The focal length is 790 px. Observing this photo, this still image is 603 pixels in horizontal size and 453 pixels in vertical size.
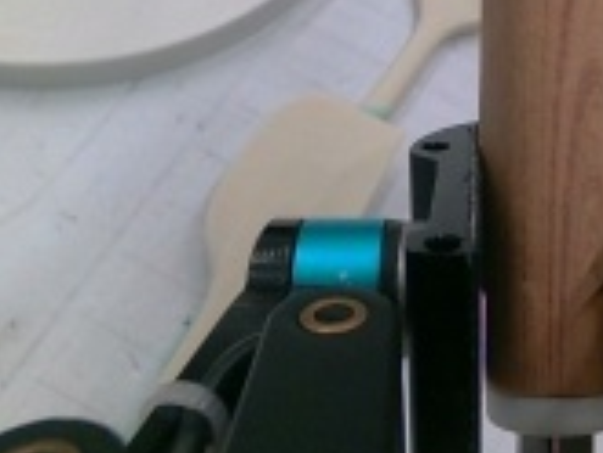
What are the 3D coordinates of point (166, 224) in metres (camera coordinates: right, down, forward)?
(-0.038, -0.001, 0.249)

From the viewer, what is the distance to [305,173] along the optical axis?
23.9 cm

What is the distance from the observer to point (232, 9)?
264 millimetres

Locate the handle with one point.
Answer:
(560, 49)

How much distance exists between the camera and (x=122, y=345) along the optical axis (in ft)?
0.774

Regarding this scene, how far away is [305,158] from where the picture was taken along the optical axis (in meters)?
0.240

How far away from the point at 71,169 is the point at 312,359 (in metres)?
0.202

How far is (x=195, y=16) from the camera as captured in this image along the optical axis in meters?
0.262

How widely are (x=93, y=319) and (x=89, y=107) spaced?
0.221 ft

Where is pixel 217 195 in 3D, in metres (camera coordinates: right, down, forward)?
(-0.023, -0.009, 0.236)

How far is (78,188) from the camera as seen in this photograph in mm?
252

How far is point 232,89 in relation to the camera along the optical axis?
26.6 centimetres

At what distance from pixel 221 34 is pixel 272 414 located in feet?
0.716

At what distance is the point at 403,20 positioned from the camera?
279mm
